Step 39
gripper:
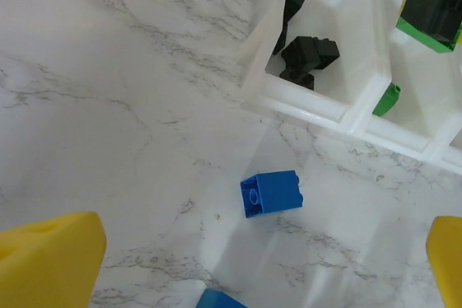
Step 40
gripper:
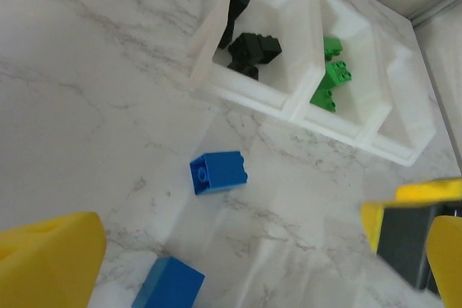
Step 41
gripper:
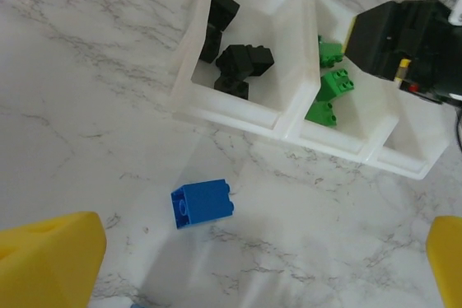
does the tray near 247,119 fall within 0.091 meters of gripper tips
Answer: no
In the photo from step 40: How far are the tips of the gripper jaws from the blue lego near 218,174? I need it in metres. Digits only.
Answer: 0.192
